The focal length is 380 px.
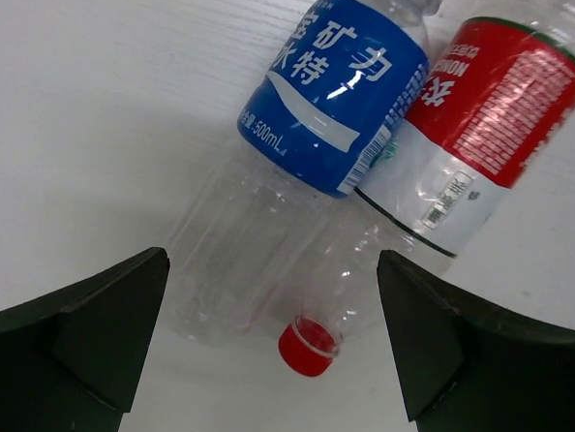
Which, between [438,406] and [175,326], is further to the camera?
[175,326]

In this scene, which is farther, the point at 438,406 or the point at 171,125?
the point at 171,125

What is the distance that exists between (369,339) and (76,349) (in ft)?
0.668

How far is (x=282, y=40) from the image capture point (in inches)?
7.80

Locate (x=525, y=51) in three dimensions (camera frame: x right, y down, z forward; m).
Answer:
(0.094, -0.065, 0.149)

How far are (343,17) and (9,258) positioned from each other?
0.787 feet

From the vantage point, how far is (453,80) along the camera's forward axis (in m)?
0.159

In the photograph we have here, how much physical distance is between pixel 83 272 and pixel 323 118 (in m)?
0.185

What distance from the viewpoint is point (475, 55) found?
156 millimetres

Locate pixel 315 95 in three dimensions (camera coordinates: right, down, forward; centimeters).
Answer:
(1.1, -4.7, 14.8)

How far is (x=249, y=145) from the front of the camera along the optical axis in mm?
215

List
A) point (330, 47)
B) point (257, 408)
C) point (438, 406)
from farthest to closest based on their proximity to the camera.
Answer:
point (257, 408), point (330, 47), point (438, 406)

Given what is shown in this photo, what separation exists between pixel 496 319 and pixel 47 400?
0.095 m

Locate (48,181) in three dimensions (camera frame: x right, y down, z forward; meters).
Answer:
(-0.141, -0.020, 0.220)

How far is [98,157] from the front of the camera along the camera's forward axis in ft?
0.710

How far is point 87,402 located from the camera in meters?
0.093

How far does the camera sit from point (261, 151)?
0.159 meters

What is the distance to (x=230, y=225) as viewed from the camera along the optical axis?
0.230 m

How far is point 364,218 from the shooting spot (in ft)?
0.750

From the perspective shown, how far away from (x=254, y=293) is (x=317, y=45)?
6.06 inches

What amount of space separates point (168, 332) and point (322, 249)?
0.386 ft

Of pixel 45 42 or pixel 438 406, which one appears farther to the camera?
pixel 45 42

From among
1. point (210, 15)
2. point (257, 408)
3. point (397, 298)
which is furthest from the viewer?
point (257, 408)
